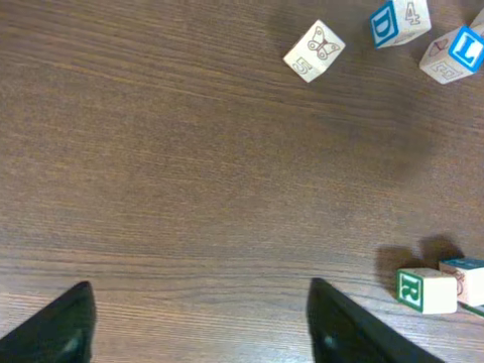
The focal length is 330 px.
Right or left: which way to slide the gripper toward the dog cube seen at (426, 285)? To center on the dog cube seen at (426, 285), the arm must translate right.
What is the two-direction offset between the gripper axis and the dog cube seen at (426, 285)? The alignment correction needed for the dog cube seen at (426, 285) in the end effector's frame is 182 mm right and 120 mm down.
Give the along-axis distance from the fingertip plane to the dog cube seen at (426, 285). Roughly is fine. The approach-axis offset between the TCP and the dog cube seen at (426, 285) is 130 mm.
